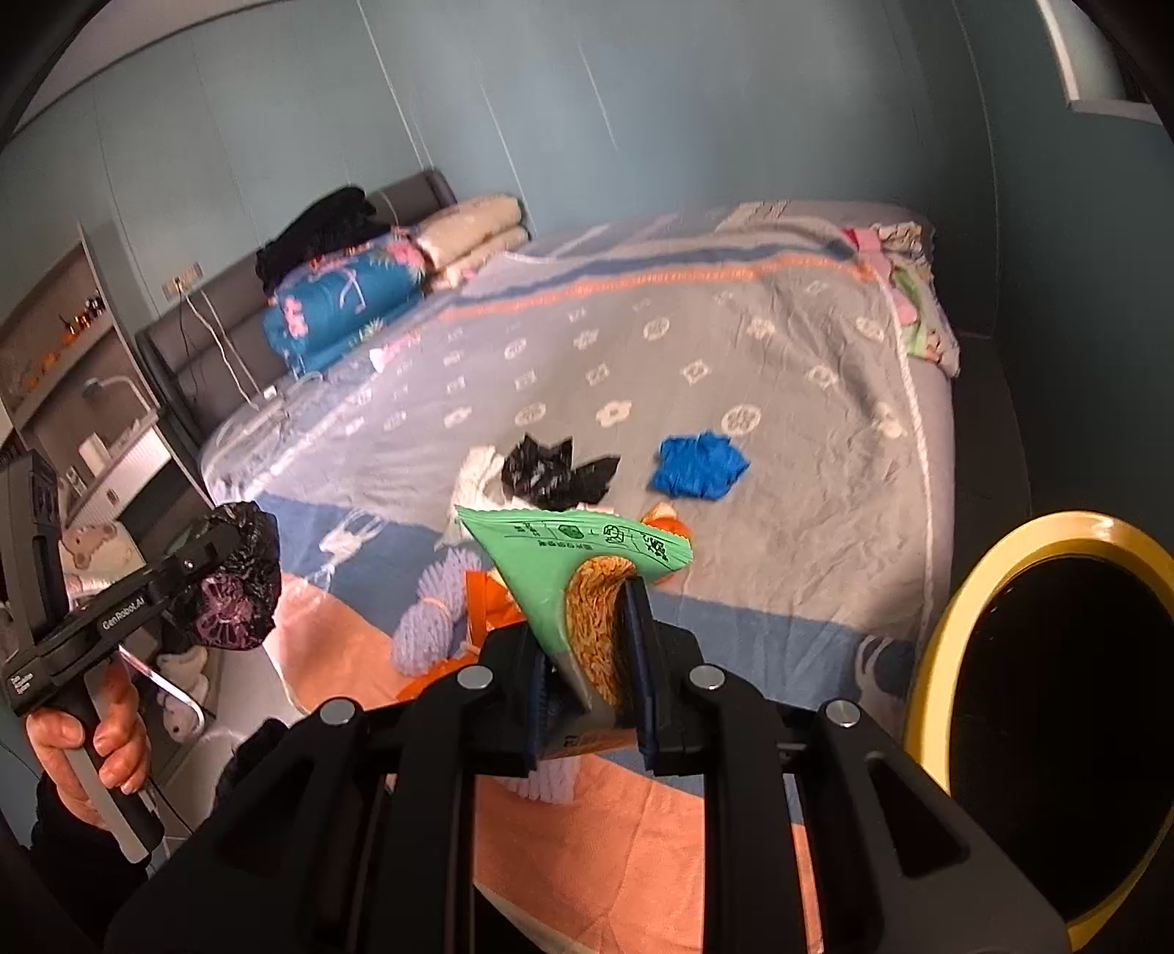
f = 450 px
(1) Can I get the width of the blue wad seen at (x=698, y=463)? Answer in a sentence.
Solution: Edge to edge, the blue wad seen at (x=698, y=463) spans 0.084 m.
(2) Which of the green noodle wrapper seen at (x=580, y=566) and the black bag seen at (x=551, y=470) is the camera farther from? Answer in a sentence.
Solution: Comparing the green noodle wrapper seen at (x=580, y=566) with the black bag seen at (x=551, y=470), the object at greater depth is the black bag.
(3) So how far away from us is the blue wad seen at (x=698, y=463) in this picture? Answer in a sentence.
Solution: Measured from the camera, the blue wad seen at (x=698, y=463) is 0.382 m away.
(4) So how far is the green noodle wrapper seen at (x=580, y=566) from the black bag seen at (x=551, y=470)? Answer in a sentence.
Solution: Measured in 3D, the distance from the green noodle wrapper seen at (x=580, y=566) to the black bag seen at (x=551, y=470) is 0.339 m.
